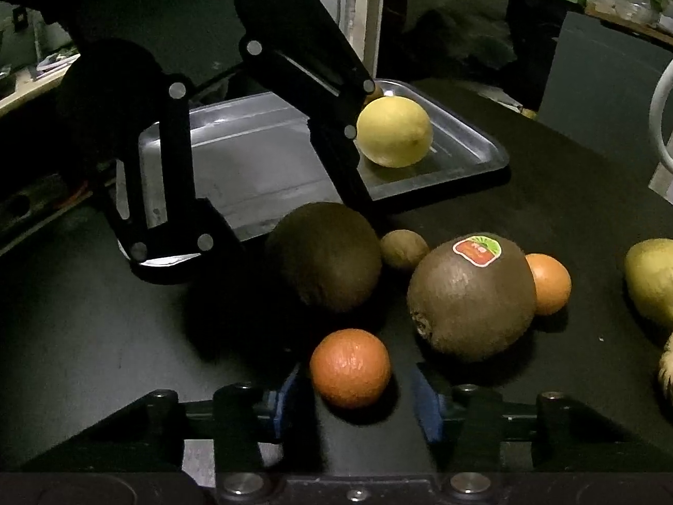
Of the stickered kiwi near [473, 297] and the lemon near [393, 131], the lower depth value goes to the stickered kiwi.
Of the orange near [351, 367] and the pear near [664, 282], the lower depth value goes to the orange.
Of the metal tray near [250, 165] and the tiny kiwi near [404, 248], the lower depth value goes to the tiny kiwi.
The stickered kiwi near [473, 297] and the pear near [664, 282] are 131 mm apart.
